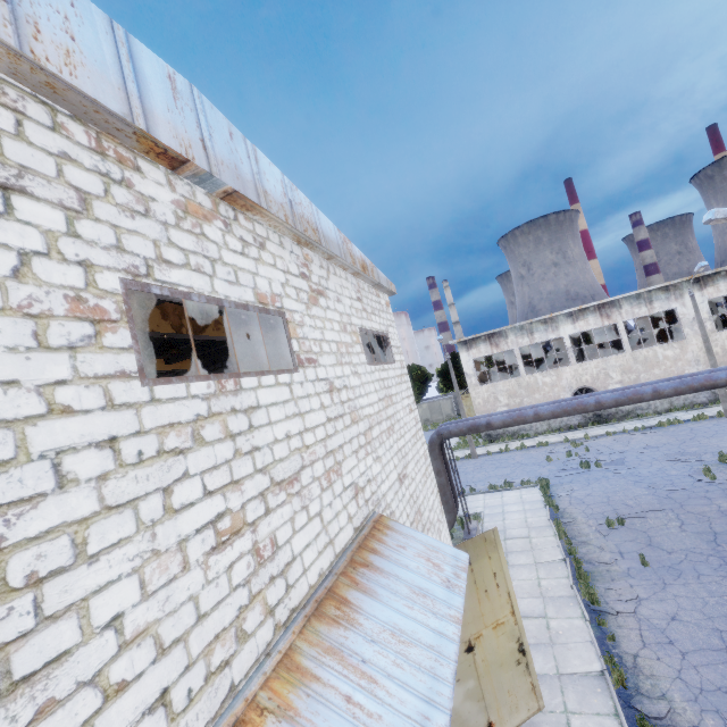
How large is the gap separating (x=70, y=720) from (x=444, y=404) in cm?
5361

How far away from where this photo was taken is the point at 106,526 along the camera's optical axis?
2740 mm

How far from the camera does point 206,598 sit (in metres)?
3.37

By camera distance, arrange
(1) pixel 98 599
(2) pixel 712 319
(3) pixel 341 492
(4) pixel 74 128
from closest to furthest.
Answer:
(1) pixel 98 599
(4) pixel 74 128
(3) pixel 341 492
(2) pixel 712 319

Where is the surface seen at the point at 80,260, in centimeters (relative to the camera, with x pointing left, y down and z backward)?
(240, -87, -307)

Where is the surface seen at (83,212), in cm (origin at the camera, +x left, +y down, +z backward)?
(247, -133, -321)

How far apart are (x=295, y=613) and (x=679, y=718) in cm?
865

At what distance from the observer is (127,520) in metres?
2.89

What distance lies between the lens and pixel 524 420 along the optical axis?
48.4 ft

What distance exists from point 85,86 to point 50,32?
0.39m

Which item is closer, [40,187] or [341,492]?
[40,187]

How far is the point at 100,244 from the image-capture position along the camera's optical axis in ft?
10.8

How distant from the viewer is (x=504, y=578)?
7820 millimetres

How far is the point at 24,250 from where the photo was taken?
8.87 ft

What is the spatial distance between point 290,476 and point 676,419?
102 ft

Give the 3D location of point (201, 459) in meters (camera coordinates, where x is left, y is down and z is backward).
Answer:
(1.66, 0.98, -3.72)

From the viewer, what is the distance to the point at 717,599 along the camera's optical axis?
9.88 meters

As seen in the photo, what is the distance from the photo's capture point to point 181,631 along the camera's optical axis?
10.1 ft

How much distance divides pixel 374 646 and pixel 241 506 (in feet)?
7.62

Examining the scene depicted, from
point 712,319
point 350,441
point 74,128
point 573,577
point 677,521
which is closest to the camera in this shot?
point 74,128

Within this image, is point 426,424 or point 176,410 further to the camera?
point 426,424

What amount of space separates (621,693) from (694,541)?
7409 mm

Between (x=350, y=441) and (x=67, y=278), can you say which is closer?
(x=67, y=278)
